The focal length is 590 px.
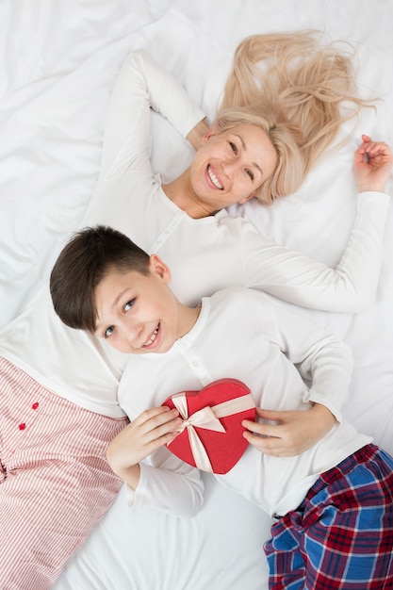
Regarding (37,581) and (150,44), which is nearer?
(37,581)

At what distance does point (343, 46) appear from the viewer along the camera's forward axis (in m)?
1.83

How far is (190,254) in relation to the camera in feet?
5.25

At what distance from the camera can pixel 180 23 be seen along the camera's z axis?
1894 mm

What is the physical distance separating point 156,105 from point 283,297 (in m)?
0.70

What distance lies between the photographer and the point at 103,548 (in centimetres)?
151

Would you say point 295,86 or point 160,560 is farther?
point 295,86

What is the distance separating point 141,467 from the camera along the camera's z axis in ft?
4.60

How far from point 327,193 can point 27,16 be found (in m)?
1.11

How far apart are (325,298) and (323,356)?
182 mm

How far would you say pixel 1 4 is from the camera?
1.88m

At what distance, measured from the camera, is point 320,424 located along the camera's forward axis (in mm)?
1369

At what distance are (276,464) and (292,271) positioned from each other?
0.51 metres

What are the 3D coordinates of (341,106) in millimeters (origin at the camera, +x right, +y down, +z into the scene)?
(439, -568, 1785)

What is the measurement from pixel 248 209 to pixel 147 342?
2.07 feet

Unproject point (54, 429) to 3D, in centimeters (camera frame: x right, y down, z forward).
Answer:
(-36, 34, 148)

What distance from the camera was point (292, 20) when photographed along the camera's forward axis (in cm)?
187

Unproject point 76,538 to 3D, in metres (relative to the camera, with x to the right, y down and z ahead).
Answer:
(-0.29, 0.60, 1.45)

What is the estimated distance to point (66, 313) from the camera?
1342mm

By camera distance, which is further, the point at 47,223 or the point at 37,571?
the point at 47,223

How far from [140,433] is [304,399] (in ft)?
1.34
